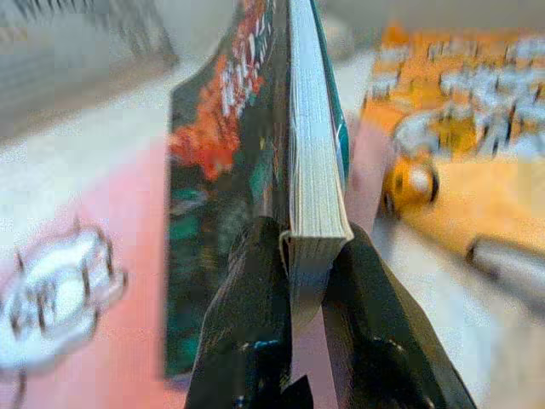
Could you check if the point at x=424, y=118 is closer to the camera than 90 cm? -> Yes.
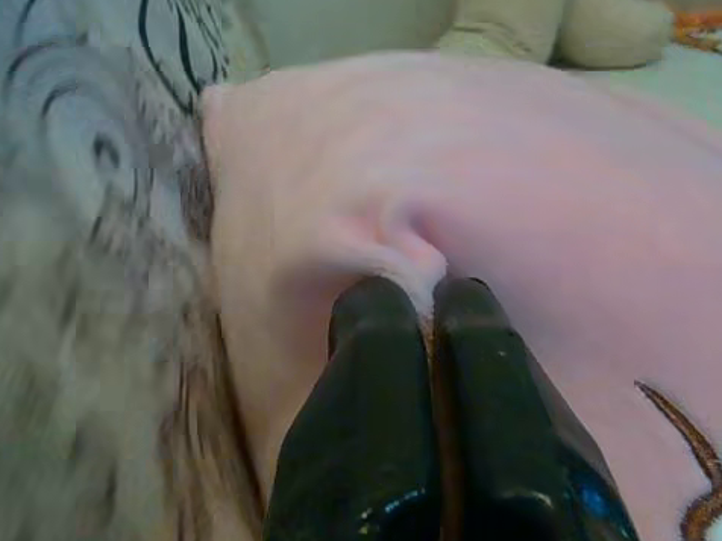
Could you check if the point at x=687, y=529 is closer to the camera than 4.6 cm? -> No.
